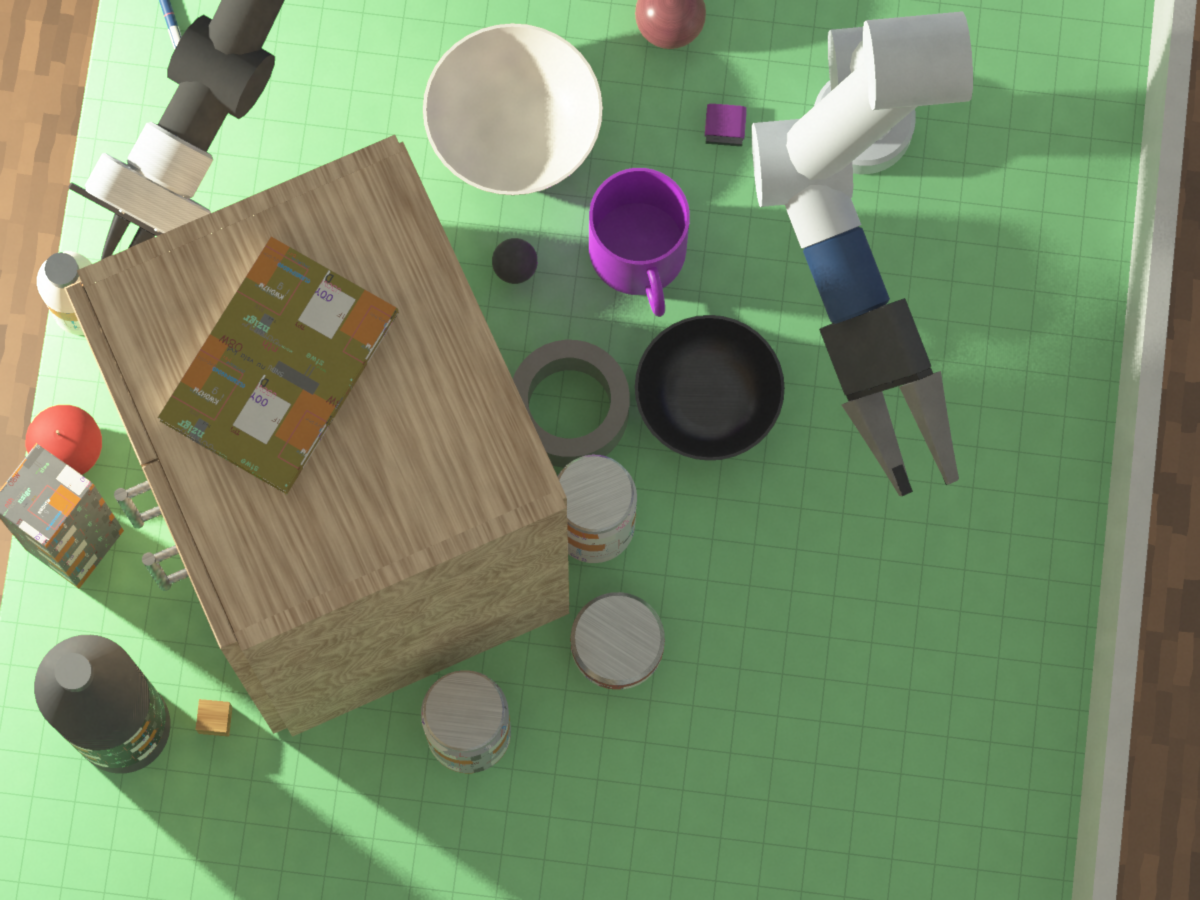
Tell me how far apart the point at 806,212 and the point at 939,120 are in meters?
0.34

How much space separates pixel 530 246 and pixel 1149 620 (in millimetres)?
1001

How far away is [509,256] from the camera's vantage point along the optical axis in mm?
3204

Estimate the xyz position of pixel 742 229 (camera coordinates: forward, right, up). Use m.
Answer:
(3.255, 0.133, 0.206)

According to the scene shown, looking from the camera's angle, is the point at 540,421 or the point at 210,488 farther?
the point at 540,421

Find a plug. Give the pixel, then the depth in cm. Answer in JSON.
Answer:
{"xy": [725, 124], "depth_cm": 326.5}

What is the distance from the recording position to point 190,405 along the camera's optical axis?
8.905ft

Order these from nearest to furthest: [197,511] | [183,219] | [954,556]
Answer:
1. [197,511]
2. [183,219]
3. [954,556]

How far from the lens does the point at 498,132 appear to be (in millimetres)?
3271

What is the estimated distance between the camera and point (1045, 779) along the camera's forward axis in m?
3.14

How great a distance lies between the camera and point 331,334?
2727mm

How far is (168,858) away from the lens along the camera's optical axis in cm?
312.3

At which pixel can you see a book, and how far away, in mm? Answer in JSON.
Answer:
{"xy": [278, 365], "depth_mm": 2722}

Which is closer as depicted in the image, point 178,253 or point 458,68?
point 178,253

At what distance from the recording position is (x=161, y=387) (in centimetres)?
273.2

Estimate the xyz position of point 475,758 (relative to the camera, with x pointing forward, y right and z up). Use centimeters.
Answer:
(304.5, -10.9, -27.0)

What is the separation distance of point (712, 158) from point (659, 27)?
0.437 feet

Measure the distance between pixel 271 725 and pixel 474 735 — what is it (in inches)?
8.02

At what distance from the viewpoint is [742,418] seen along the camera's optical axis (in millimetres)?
3210
